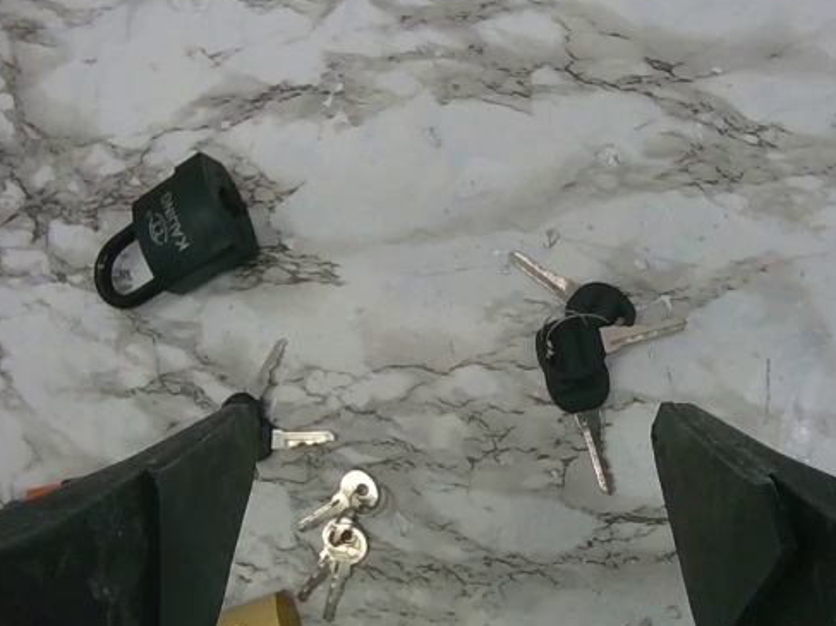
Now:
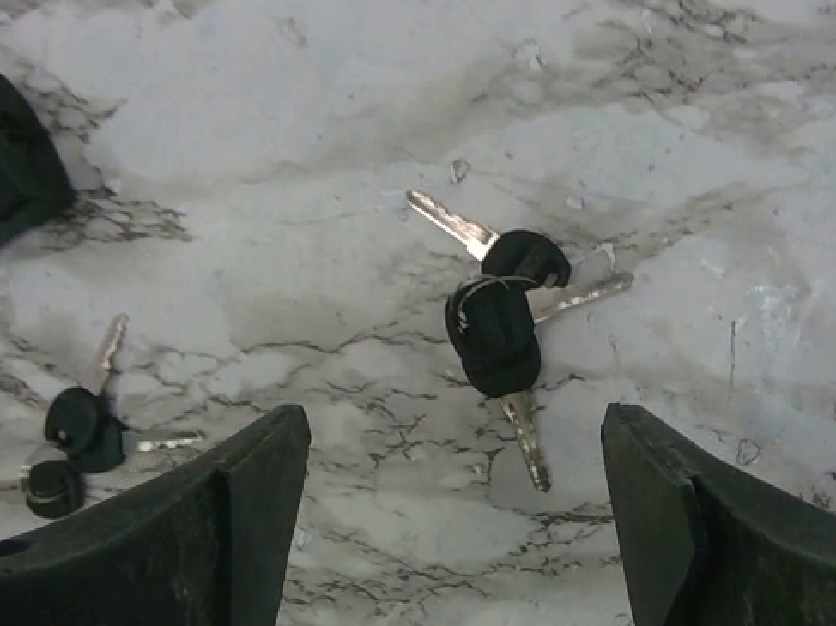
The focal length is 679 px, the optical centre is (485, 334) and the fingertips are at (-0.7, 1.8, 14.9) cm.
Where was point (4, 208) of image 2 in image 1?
[214, 253]
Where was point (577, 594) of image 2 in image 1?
[634, 586]
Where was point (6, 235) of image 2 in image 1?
[208, 276]
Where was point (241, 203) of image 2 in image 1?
[382, 258]
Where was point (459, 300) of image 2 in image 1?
[546, 332]
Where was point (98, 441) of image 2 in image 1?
[257, 437]
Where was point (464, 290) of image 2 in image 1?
[550, 323]
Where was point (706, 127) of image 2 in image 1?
[745, 209]
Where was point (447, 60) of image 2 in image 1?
[546, 158]
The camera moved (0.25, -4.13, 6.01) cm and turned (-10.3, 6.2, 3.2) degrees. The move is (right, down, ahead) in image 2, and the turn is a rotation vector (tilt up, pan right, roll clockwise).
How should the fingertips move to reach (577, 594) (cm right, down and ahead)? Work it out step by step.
In image 1: (634, 586)
Lens distortion: small
With the camera's turn undone = (634, 586) rotated by (10.3, -6.2, -3.2) degrees = (563, 445)
Parallax in y = 445 - 594 = -149 px
Pixels from centre = 445 - 334 = 111 px
Depth = (focal length · move down - pixels from centre · move ahead) / parallax = (679 · (-4.13) - 111 · 6.01) / (-149) = (-2804.27 - 667.11) / (-149) = -3471.38 / (-149) = 23.3 cm
Right of the camera = (x - centre x) · depth / focal length = (577 - 485) · 23.3 / 679 = 3.2 cm
Down from the camera = (y - centre y) · depth / focal length = (594 - 334) · 23.3 / 679 = 8.9 cm
From the fingertips = (right, down, depth) - fingertips = (3.2, 8.9, 23.3) - (-0.7, 1.8, 14.9) = (3.9, 7.1, 8.4) cm
Is that point where the fingertips would close? no
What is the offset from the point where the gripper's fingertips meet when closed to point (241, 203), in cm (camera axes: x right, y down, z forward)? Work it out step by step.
In image 1: (382, 258)
Lens distortion: small
With the camera's turn undone = (382, 258) rotated by (10.3, -6.2, -3.2) degrees = (292, 136)
Parallax in y = 136 - 203 = -67 px
Pixels from centre = 136 - 334 = -198 px
Depth = (focal length · move down - pixels from centre · move ahead) / parallax = (679 · (-4.13) - (-198) · 6.01) / (-67) = (-2804.27 - (-1189.98)) / (-67) = -1614.29 / (-67) = 24.1 cm
Right of the camera = (x - centre x) · depth / focal length = (241 - 485) · 24.1 / 679 = -8.7 cm
Down from the camera = (y - centre y) · depth / focal length = (203 - 334) · 24.1 / 679 = -4.6 cm
From the fingertips = (right, down, depth) - fingertips = (-8.7, -4.6, 24.1) - (-0.7, 1.8, 14.9) = (-8.0, -6.4, 9.2) cm
Is that point where the fingertips would close? no
